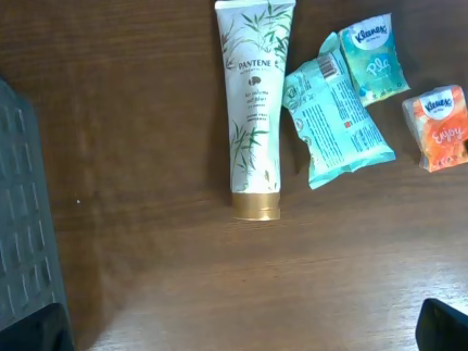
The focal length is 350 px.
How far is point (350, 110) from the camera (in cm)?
32.4
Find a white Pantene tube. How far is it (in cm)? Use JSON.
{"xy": [254, 107], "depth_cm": 32.1}
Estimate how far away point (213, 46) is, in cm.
35.3
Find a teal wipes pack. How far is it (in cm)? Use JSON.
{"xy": [337, 114], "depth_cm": 32.5}
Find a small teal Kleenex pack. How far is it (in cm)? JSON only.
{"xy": [374, 58], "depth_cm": 32.3}
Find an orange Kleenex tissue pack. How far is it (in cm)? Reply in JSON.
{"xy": [440, 128], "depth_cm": 33.8}
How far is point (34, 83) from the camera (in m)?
0.357
